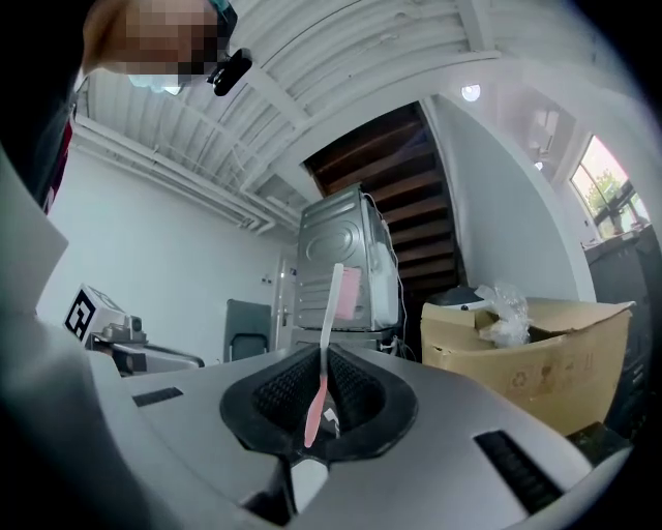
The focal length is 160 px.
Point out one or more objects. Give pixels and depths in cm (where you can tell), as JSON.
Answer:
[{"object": "window", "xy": [610, 192]}, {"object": "toothbrush", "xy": [323, 357], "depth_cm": 9.7}, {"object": "ceiling lamp", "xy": [473, 94]}]

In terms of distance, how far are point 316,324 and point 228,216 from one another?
2.020 meters

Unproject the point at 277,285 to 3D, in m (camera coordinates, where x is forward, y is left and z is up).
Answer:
(2.501, 0.891, -0.344)

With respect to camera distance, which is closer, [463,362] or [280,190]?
[463,362]

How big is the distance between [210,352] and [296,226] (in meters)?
1.989

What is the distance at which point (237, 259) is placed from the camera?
201.6cm

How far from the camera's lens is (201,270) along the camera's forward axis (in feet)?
5.168

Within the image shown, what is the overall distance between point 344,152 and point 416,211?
3.104 ft

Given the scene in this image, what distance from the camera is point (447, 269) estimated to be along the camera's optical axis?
1.717 metres

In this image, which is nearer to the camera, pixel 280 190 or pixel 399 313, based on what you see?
pixel 399 313

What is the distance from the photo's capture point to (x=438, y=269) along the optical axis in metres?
1.788

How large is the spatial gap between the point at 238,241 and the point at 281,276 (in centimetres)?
90.9

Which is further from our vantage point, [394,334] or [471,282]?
[471,282]

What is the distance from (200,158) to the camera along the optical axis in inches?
52.95

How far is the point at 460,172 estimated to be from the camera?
1.037m

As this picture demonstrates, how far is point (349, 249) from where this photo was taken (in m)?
0.793

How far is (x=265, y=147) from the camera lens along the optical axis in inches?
54.50

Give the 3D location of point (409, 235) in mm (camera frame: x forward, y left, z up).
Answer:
(1691, -902, 337)
